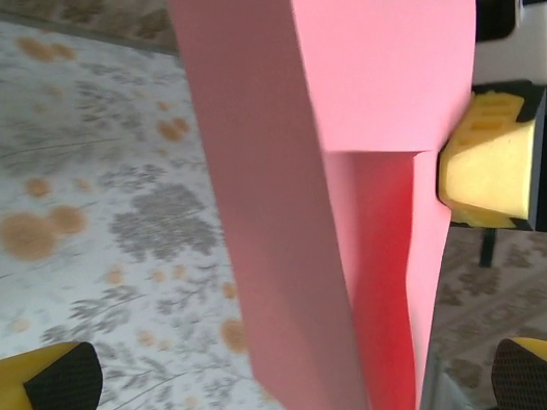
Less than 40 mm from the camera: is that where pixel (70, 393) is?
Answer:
Nope.
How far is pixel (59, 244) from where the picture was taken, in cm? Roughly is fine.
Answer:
It's 35 cm away.
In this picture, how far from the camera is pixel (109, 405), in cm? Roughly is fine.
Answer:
30 cm from the camera.
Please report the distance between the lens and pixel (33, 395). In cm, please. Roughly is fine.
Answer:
It's roughly 7 cm from the lens.
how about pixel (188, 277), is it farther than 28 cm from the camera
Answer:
Yep.
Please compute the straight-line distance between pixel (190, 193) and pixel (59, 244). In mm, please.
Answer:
About 200 mm apart.
